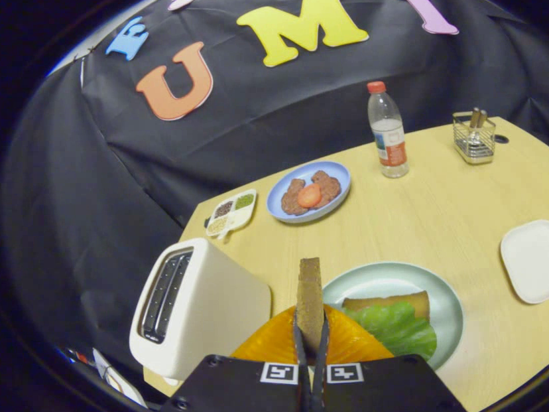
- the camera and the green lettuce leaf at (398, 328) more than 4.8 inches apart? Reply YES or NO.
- YES.
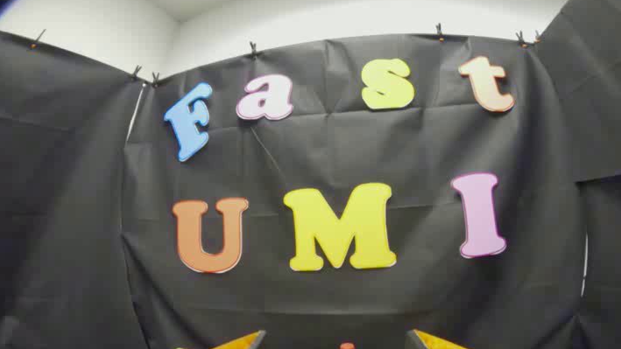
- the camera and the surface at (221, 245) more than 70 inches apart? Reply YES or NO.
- NO.
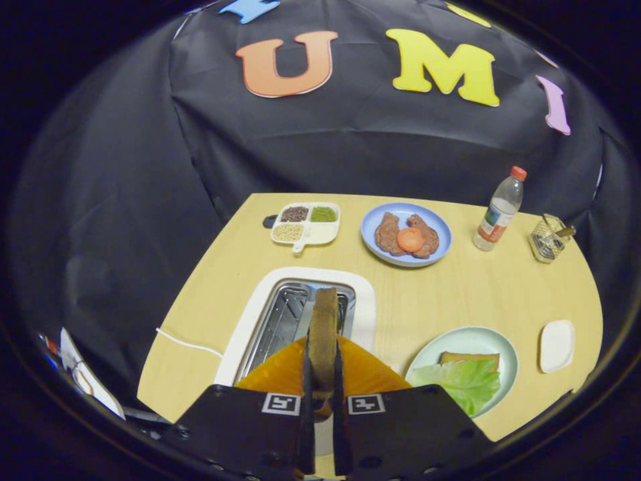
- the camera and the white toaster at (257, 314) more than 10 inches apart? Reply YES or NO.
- NO.
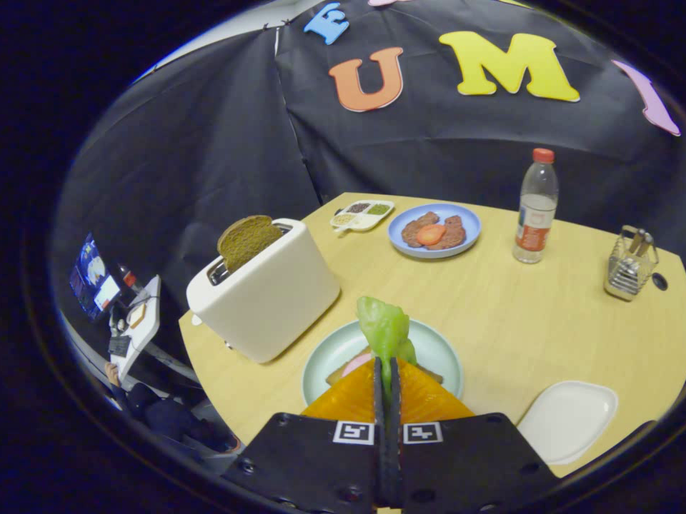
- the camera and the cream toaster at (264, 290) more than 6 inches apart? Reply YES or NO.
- YES.
